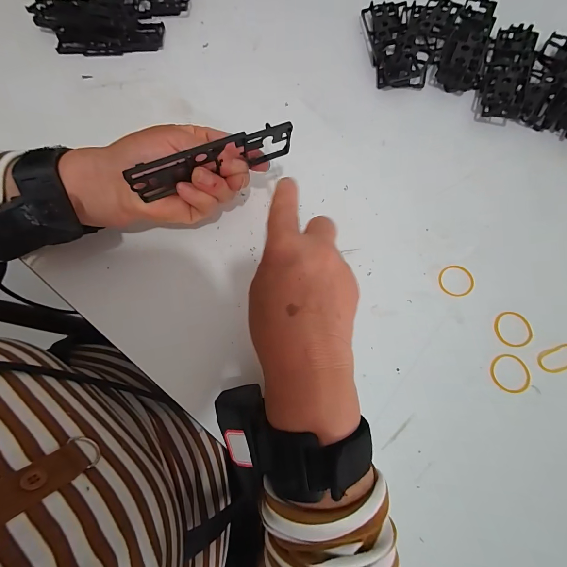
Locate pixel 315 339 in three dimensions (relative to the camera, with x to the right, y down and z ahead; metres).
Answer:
(0.018, 0.032, 0.165)

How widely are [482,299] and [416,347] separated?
0.077 m

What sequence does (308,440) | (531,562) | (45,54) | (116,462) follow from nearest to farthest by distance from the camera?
1. (308,440)
2. (116,462)
3. (531,562)
4. (45,54)

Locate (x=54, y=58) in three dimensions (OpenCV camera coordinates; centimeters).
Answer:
(-27.7, -27.2, 35.0)

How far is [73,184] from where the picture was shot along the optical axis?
8.39 inches

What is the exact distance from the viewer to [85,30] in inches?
13.32

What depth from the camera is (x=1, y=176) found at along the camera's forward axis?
209 mm

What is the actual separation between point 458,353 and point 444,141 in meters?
0.219

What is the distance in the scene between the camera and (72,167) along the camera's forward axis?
8.29 inches

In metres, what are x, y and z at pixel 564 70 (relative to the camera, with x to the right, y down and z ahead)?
(0.298, -0.226, 0.307)

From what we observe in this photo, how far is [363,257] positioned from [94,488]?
0.260 metres

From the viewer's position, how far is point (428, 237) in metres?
0.274

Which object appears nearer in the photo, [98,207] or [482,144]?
[98,207]

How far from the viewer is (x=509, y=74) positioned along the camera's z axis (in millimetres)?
304

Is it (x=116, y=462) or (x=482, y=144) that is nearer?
(x=116, y=462)

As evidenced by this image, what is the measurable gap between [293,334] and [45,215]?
17.4 centimetres

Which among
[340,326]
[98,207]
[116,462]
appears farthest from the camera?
[98,207]

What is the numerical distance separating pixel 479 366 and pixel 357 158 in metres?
0.225

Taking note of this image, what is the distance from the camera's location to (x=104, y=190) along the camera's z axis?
21.7cm

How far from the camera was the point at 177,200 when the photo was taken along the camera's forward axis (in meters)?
0.229

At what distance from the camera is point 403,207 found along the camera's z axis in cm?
28.2

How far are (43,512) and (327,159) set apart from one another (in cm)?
33.9

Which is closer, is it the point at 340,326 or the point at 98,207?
the point at 340,326
